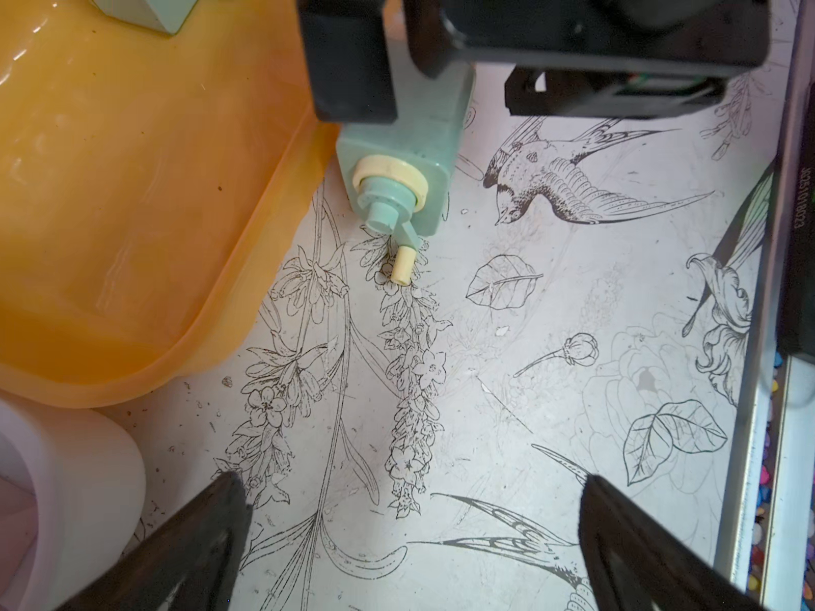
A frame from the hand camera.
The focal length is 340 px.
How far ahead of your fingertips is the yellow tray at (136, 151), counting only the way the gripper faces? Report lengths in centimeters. 16.7
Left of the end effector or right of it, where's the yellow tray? left
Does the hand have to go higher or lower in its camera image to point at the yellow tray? up
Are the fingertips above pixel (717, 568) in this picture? yes
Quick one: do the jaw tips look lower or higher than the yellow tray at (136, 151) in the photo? lower
